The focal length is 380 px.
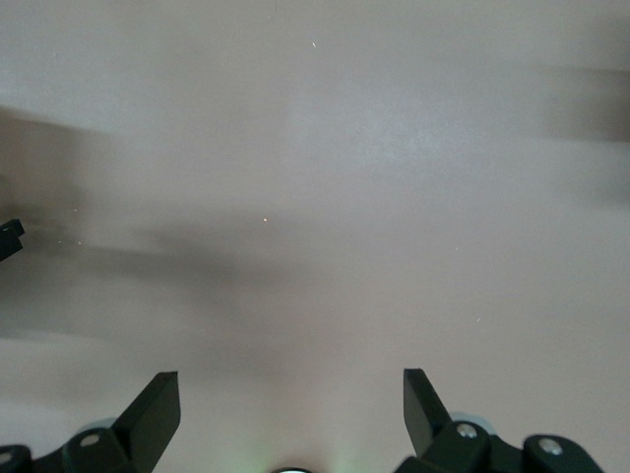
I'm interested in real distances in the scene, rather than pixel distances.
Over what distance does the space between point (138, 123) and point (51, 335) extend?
0.405 m

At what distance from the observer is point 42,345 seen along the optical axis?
2.193 ft

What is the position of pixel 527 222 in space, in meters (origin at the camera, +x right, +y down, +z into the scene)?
(0.330, -0.025, 0.596)

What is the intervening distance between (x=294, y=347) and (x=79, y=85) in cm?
53.9

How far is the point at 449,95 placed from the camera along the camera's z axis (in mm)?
565

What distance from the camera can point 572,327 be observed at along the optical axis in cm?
62.6

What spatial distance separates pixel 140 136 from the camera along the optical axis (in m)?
0.593

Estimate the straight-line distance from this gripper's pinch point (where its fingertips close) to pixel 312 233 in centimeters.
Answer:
45.3

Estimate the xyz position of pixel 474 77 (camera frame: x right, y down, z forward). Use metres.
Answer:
(0.233, -0.237, 0.558)

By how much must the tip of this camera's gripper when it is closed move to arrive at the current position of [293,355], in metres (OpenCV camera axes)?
(-0.030, 0.141, 0.490)

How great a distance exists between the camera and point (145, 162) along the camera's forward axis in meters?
0.600

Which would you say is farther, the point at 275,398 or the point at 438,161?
the point at 275,398

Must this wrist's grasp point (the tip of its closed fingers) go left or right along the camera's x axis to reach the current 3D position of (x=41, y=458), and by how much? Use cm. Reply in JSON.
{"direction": "left", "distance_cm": 6.5}

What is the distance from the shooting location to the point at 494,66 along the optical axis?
0.554 metres

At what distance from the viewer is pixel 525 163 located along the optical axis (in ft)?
1.898

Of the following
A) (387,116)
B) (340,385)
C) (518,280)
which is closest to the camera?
(387,116)

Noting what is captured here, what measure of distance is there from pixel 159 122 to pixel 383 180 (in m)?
0.358

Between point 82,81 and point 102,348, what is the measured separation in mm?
444

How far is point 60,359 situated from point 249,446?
1.224ft

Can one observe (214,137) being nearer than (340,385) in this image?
Yes

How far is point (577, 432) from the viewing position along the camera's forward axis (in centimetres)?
66.2

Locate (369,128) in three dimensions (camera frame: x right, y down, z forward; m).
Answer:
(0.079, -0.166, 0.578)

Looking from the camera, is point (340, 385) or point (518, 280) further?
point (340, 385)

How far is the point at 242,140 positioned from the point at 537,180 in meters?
0.460

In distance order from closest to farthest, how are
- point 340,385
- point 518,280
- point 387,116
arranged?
point 387,116 < point 518,280 < point 340,385

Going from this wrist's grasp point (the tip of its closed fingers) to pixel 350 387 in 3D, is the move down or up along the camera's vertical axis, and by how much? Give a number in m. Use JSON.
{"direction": "down", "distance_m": 0.201}

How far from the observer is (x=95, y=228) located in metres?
0.624
